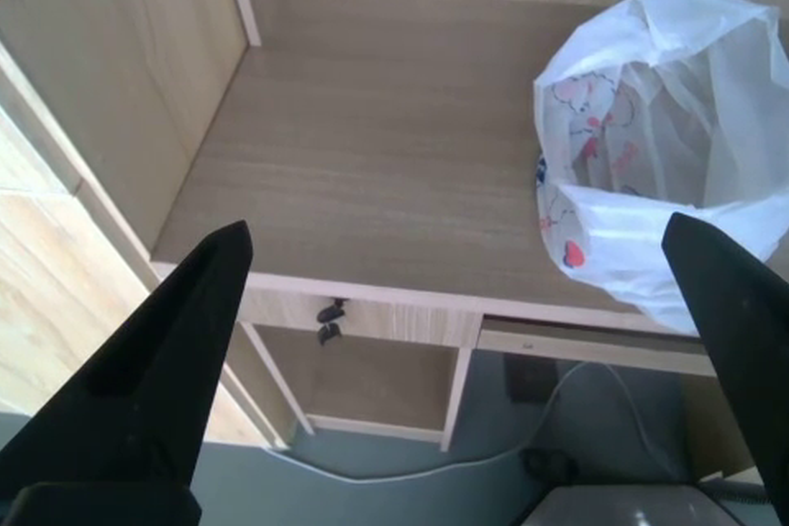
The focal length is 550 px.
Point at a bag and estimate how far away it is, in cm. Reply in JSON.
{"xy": [684, 135], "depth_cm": 58.4}
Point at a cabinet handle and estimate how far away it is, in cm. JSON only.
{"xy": [330, 312], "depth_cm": 53.6}
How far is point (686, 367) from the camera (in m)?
0.608
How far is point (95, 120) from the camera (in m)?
0.413
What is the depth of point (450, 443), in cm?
111.7
